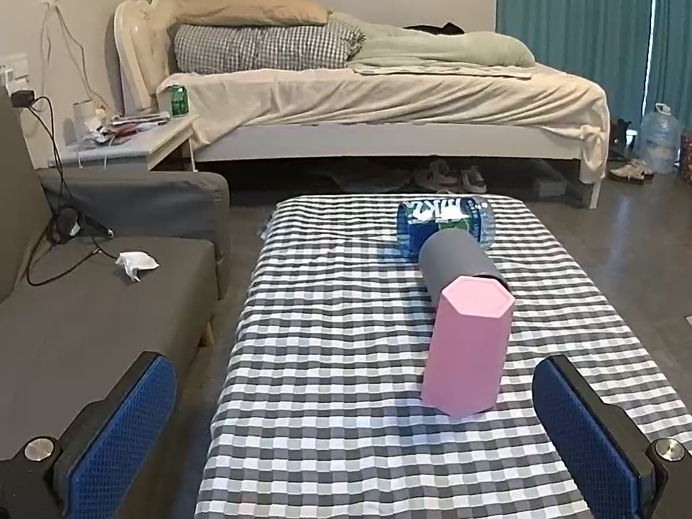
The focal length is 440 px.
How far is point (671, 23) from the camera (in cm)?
266.0
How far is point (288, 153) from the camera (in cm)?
173.4
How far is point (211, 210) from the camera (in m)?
1.001
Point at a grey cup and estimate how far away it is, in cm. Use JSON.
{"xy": [458, 264], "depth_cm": 39.0}
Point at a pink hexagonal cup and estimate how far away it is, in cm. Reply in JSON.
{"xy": [466, 347], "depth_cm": 28.6}
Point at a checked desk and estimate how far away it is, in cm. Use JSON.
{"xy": [370, 457], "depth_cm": 27.8}
